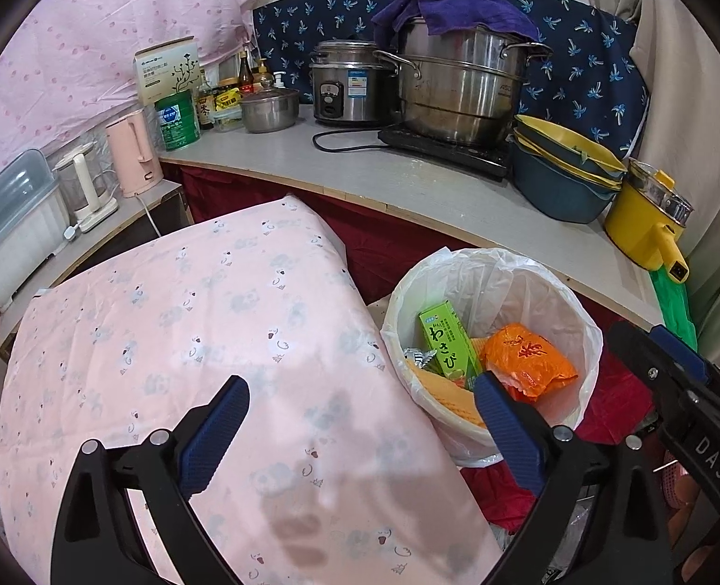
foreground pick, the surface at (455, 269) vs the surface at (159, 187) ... the surface at (455, 269)
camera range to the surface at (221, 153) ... 612 mm
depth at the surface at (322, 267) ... 350 mm
